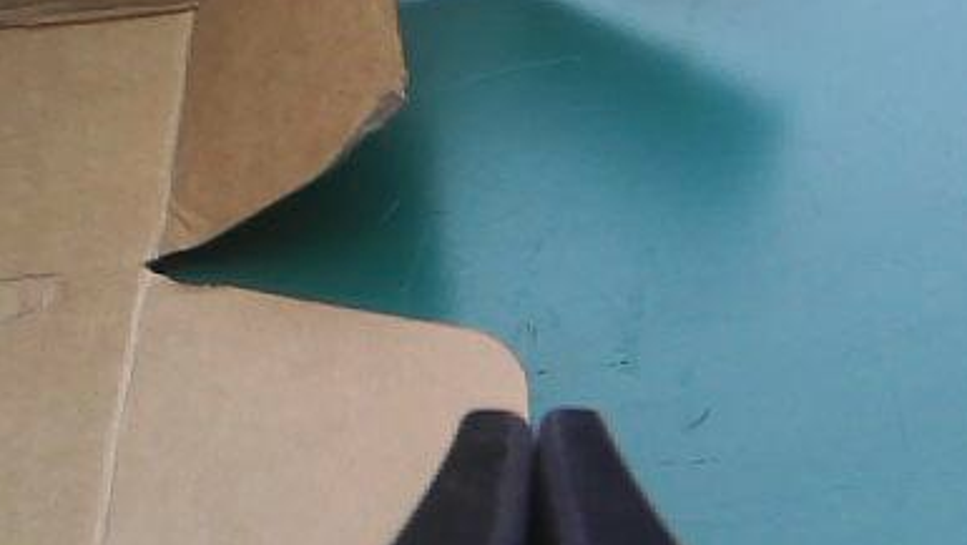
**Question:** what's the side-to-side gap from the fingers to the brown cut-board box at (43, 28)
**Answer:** Left by 14.8 centimeters.

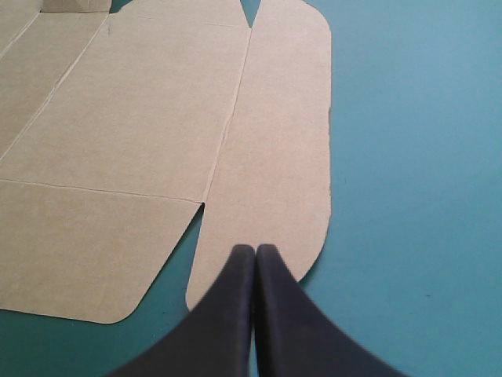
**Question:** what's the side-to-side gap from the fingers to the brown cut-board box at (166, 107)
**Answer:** Left by 8.3 centimeters.

